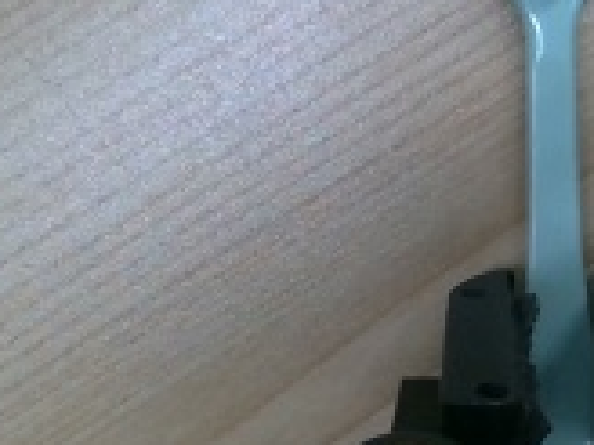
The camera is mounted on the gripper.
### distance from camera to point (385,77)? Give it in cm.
about 10.3 centimeters

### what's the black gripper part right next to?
The black gripper part is right next to the blue-green handle.

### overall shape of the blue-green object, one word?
Elongated

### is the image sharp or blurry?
Blurry, with visible noise

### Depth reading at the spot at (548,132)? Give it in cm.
about 9.8 centimeters

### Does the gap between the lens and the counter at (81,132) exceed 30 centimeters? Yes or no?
no

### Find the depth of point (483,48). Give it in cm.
about 9.9 centimeters

